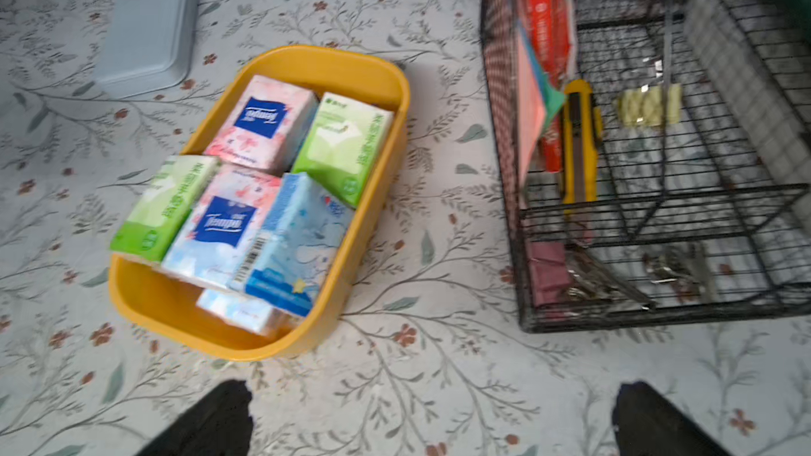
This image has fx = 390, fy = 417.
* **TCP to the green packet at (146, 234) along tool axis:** 14.7 centimetres
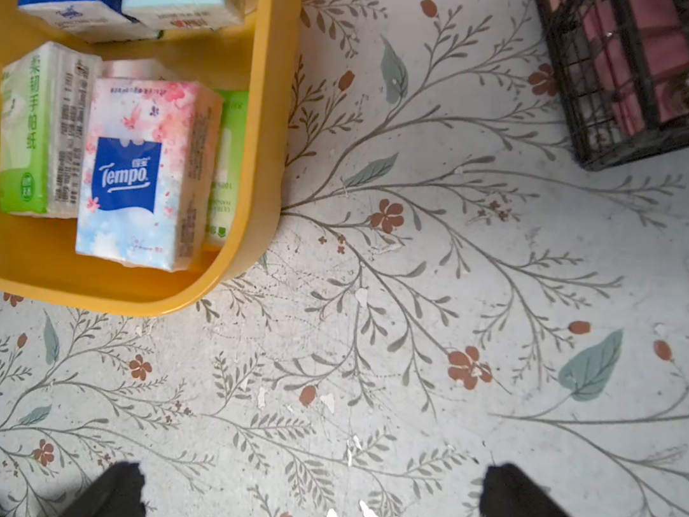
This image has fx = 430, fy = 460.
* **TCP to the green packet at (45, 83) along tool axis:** 13.9 centimetres
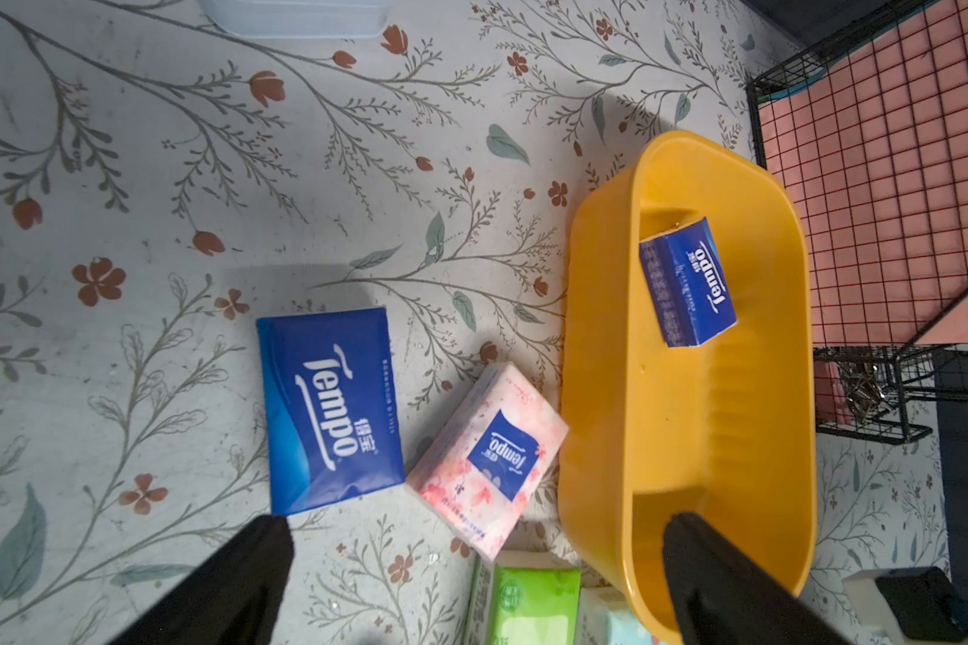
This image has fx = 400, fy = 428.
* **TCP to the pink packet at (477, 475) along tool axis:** 7.1 centimetres
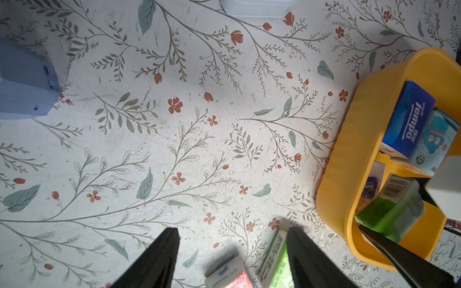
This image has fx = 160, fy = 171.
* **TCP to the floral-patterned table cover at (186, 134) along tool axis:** 11.1 centimetres
